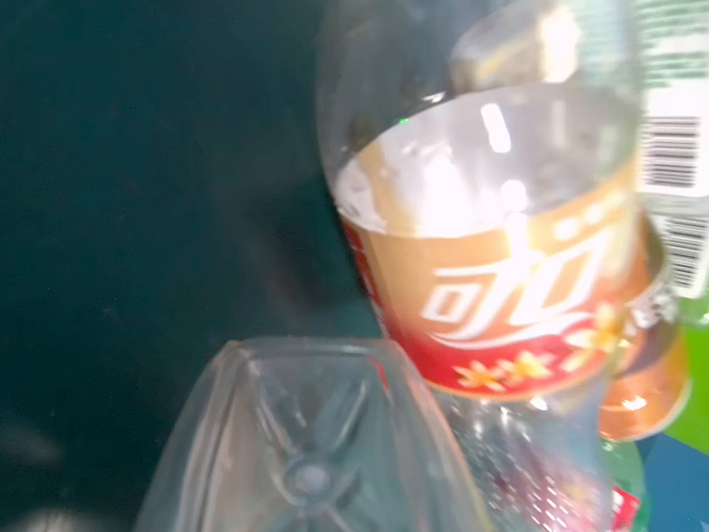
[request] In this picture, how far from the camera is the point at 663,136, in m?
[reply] around 0.136 m
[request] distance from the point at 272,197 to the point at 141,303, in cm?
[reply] around 3.8 cm
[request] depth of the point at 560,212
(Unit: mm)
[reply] around 84 mm
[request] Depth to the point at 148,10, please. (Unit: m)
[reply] around 0.072 m
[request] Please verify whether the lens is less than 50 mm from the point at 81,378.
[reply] no
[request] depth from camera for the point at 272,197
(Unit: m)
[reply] around 0.101 m
